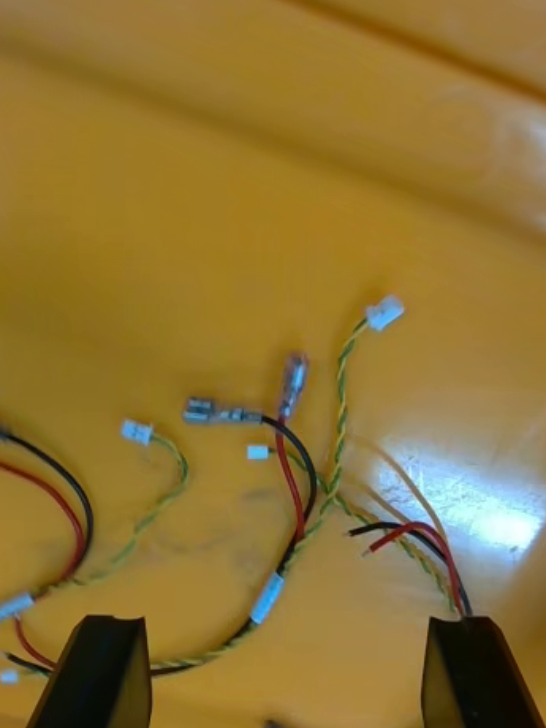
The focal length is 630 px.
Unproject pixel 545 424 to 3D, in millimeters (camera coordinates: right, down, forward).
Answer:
(77, 17, 175)

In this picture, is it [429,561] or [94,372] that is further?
[429,561]

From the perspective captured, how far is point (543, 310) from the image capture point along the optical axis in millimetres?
156

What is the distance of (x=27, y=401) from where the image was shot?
0.574ft

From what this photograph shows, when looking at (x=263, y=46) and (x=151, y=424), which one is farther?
(x=151, y=424)

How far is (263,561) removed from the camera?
20.7 cm

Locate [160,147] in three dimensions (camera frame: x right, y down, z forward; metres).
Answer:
(-0.025, -0.048, 0.137)

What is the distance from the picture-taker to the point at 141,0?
0.068 metres

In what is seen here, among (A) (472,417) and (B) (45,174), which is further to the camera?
(A) (472,417)

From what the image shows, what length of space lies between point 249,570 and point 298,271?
0.108 m

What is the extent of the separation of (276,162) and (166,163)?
0.025 meters

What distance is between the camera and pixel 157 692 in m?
0.248

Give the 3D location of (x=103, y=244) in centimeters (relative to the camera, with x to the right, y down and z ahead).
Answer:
(-4.1, -2.9, 15.0)

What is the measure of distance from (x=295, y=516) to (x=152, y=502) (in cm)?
4.4

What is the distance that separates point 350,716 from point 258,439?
0.144m

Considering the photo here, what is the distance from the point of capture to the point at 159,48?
70 mm

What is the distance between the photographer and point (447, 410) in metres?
0.173

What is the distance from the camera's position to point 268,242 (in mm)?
148

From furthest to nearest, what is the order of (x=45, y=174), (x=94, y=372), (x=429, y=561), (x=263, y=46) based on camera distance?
(x=429, y=561), (x=94, y=372), (x=45, y=174), (x=263, y=46)

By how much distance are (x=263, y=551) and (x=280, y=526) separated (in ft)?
0.042

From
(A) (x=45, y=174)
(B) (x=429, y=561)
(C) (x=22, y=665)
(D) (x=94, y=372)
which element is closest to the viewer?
(A) (x=45, y=174)

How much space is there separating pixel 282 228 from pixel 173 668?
17.4 cm

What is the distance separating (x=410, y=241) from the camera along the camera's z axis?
0.482 feet
